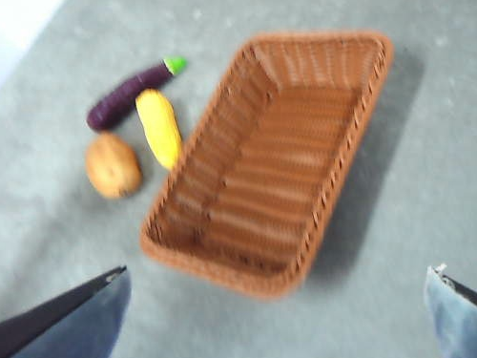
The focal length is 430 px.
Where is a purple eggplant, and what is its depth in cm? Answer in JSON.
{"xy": [129, 96], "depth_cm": 61.3}
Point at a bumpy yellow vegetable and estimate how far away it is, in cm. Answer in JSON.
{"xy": [158, 126], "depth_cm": 54.3}
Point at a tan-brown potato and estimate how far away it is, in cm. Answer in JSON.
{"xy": [114, 165], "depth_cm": 52.3}
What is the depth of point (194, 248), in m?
0.46
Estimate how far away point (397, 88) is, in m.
0.48
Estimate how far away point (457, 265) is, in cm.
36.4
